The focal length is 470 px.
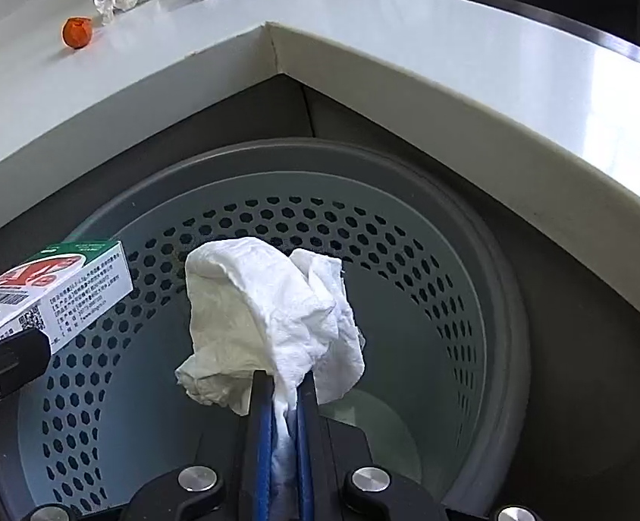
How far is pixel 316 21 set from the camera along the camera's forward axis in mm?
241

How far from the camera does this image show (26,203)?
23.8 centimetres

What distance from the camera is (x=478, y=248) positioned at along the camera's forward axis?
194mm

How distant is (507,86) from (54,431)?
28.9 cm

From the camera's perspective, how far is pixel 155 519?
2.41 inches

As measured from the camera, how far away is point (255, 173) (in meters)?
0.286

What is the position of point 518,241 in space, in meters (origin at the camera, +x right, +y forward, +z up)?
(0.087, 0.191, 0.009)

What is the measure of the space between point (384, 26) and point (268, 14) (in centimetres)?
8.9

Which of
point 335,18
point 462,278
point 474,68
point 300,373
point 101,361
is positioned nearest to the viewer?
point 300,373

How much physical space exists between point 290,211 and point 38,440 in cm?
21.0

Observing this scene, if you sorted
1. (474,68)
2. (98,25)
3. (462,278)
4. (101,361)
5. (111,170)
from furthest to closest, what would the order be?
(98,25), (101,361), (111,170), (462,278), (474,68)

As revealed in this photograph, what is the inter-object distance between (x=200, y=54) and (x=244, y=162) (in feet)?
0.237

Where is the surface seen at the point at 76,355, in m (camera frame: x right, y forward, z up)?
(-0.155, 0.265, -0.060)

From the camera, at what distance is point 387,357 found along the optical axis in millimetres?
351

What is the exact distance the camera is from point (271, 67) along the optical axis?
0.278 metres

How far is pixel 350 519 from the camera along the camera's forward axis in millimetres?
69

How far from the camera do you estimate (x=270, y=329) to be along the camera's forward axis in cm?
11.9

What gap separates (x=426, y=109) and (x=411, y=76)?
0.050 ft

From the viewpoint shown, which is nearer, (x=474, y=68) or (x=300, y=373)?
(x=300, y=373)

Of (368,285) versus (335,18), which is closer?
(335,18)

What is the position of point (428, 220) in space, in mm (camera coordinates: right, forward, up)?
(55, 233, 20)

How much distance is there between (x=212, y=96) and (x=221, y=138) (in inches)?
1.34

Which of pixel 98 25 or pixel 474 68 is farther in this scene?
pixel 98 25
